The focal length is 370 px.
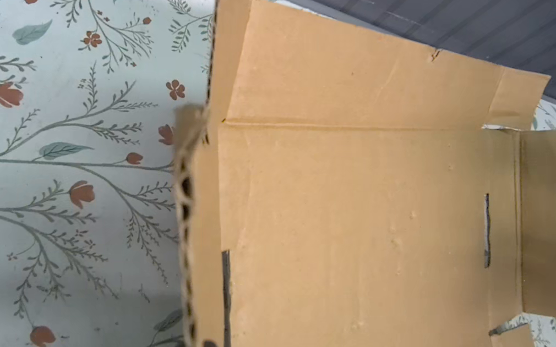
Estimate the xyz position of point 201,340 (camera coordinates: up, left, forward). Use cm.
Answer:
(-3.9, 2.0, 9.3)

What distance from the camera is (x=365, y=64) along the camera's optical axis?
0.656ft

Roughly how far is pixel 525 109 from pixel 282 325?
29.3 centimetres

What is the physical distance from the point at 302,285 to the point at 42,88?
7.55 inches

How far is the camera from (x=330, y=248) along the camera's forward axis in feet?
0.68

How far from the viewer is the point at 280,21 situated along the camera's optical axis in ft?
0.50

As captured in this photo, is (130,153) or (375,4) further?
(375,4)

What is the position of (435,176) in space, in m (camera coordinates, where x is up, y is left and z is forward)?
(-0.001, -0.102, 0.286)

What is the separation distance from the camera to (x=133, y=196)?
0.22 m

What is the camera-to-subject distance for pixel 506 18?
575mm

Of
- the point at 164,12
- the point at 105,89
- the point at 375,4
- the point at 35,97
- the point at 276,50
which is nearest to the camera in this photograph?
the point at 276,50

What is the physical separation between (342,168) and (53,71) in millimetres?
192

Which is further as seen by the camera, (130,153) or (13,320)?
(130,153)

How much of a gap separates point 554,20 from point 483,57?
0.280 ft

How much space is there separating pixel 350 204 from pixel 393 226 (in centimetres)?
4.3

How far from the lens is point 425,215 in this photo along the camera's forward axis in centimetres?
27.6

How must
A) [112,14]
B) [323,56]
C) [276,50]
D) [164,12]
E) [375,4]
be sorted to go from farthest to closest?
1. [375,4]
2. [164,12]
3. [112,14]
4. [323,56]
5. [276,50]

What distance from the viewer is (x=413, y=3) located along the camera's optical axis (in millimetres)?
517

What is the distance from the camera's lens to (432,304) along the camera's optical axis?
0.918 feet

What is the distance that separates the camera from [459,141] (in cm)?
31.1

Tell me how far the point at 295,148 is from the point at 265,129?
0.070ft

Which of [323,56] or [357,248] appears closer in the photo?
[323,56]

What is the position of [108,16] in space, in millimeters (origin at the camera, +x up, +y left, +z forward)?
(114, 130, 261)
